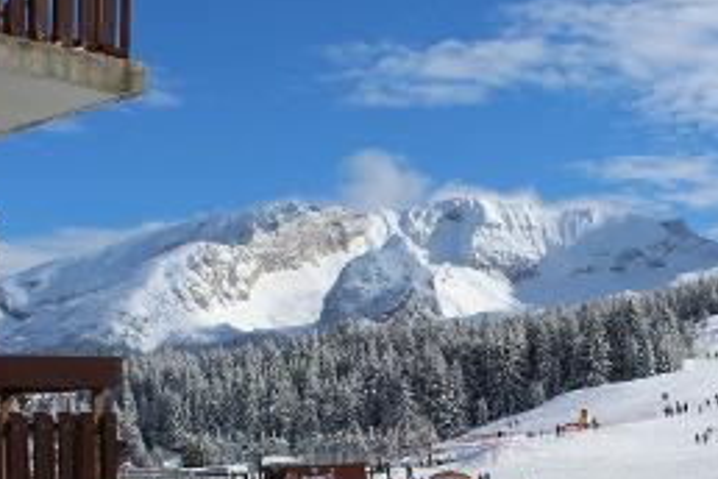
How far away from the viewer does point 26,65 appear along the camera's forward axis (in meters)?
9.24

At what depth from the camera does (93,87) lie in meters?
9.56

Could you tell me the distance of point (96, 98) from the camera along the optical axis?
9.70 metres

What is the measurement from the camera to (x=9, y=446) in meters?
8.41

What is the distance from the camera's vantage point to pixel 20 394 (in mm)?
8601

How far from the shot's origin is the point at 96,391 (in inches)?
333

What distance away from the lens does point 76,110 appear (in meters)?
9.99

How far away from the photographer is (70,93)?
965cm

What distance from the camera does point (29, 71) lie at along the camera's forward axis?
30.4ft
